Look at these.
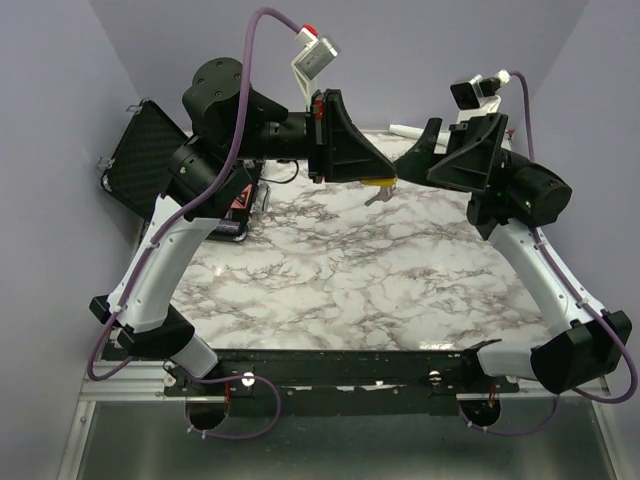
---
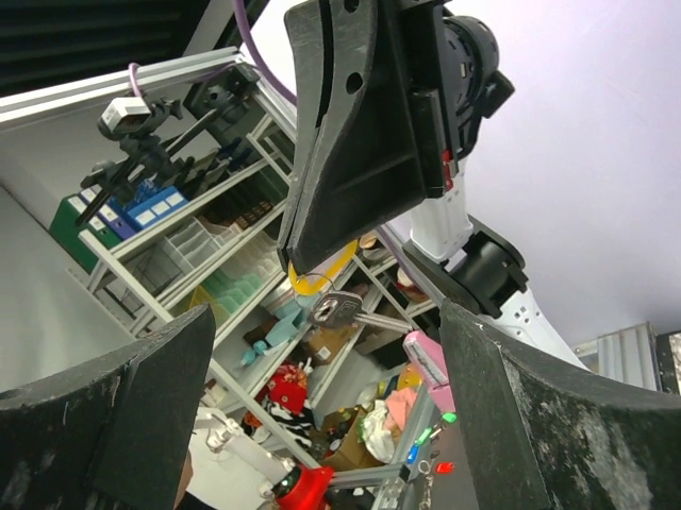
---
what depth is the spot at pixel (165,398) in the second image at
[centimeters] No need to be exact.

11

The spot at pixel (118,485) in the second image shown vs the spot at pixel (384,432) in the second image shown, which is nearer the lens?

spot at pixel (118,485) in the second image shown

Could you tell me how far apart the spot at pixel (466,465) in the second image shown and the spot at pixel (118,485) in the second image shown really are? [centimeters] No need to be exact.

88

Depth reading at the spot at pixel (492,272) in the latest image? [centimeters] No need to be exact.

49

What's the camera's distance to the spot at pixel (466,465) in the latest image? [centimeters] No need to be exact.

83

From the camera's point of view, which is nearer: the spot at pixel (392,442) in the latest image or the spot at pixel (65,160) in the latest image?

spot at pixel (392,442) in the latest image

